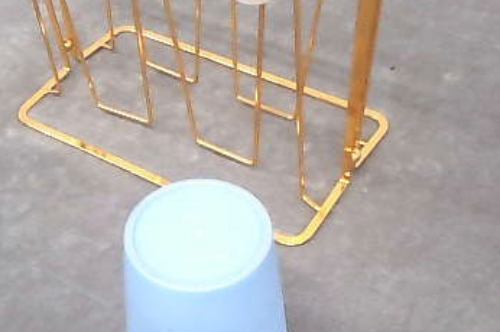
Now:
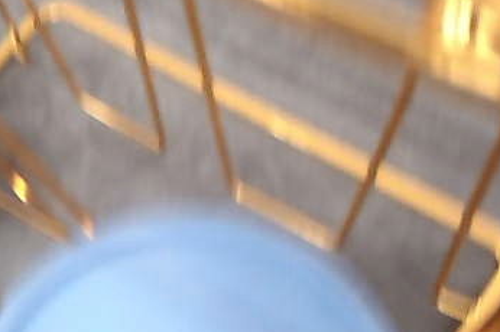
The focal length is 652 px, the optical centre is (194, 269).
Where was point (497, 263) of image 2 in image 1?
[379, 124]
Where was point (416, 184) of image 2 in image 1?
[335, 97]
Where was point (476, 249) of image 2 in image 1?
[367, 120]
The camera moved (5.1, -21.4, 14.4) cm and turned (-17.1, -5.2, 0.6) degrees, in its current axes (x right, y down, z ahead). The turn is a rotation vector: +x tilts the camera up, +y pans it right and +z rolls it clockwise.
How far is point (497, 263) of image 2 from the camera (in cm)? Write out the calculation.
Match in image 1: (379, 124)
Lens distortion: small
Corrected for the turn = (379, 124) rotated by (17.1, 5.2, -0.6) degrees = (470, -114)
Disparity in y = -114 - 263 = -377 px
Pixels from centre = -114 - 269 = -383 px
Depth = (focal length * move down - pixels from centre * move ahead) / disparity = (652 * (-21.4) - (-383) * 14.4) / (-377) = (-13952.8 - (-5515.2)) / (-377) = -8437.6 / (-377) = 22.4 cm
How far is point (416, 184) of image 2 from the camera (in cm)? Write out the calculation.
Match in image 1: (335, 97)
Lens distortion: small
Corrected for the turn = (335, 97) rotated by (17.1, 5.2, -0.6) degrees = (420, -147)
Disparity in y = -147 - 184 = -331 px
Pixels from centre = -147 - 269 = -416 px
Depth = (focal length * move down - pixels from centre * move ahead) / disparity = (652 * (-21.4) - (-416) * 14.4) / (-331) = (-13952.8 - (-5990.4)) / (-331) = -7962.4 / (-331) = 24.1 cm
